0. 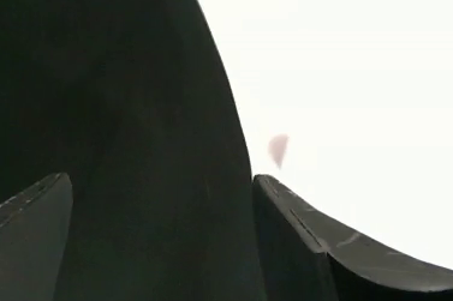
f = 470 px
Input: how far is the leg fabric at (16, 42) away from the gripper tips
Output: About 121 mm
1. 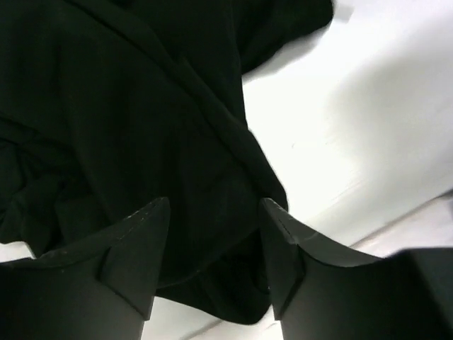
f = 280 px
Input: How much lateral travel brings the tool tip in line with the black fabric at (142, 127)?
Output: 50 mm left
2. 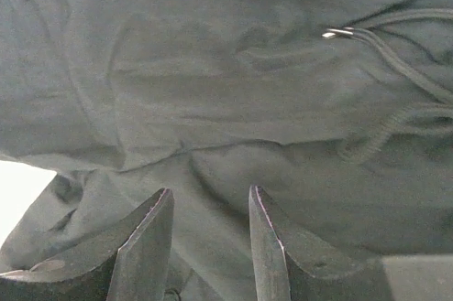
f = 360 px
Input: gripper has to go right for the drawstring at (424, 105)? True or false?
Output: True
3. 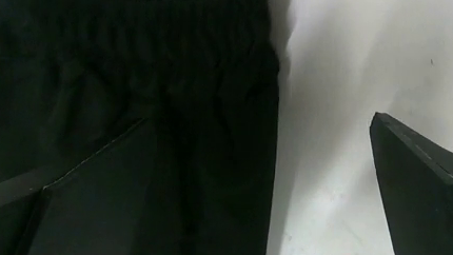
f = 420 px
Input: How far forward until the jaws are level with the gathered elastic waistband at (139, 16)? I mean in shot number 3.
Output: About 39 mm
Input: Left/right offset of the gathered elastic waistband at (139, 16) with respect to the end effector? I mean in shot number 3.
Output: 48 mm left
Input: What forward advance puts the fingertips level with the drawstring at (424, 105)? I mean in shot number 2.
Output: About 26 mm
